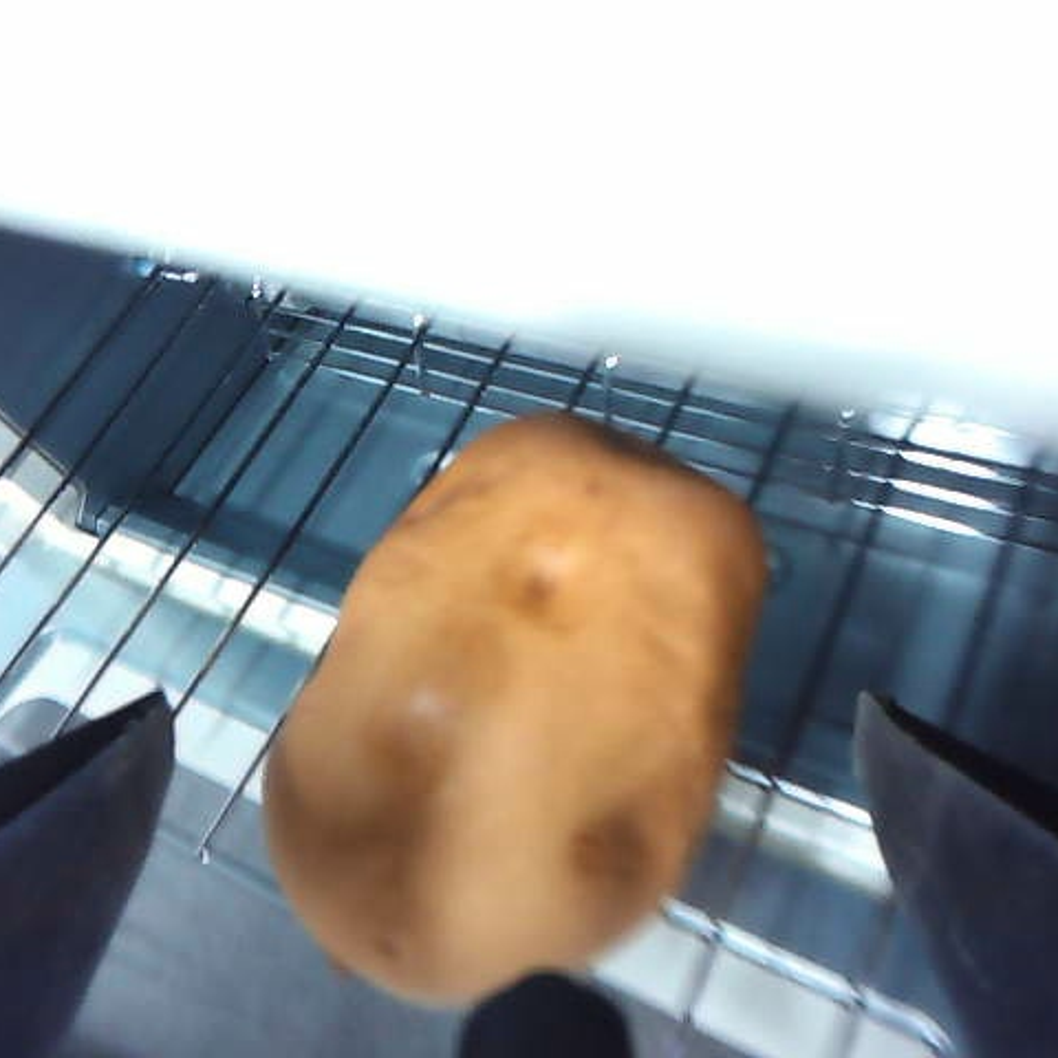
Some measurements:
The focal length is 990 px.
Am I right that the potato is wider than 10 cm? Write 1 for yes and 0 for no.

0

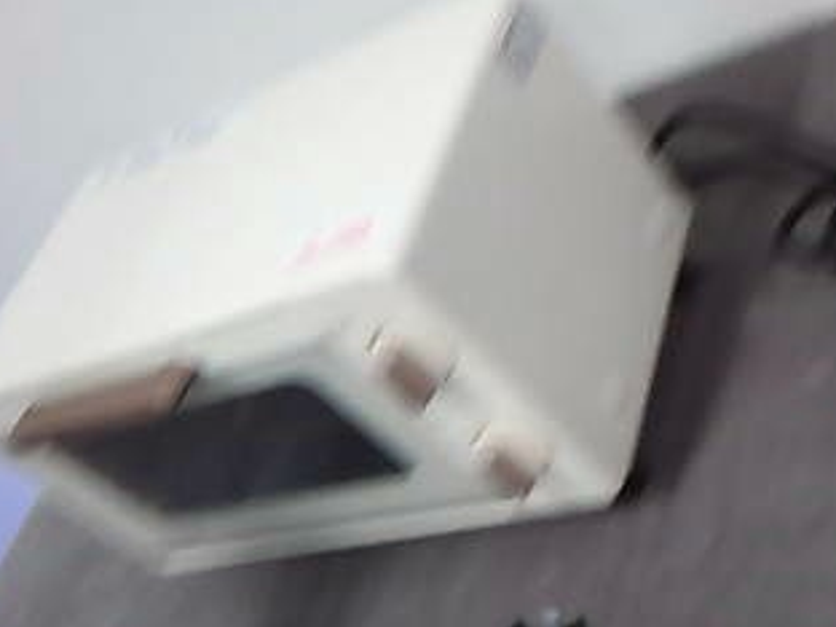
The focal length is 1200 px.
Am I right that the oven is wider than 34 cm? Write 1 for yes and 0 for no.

0

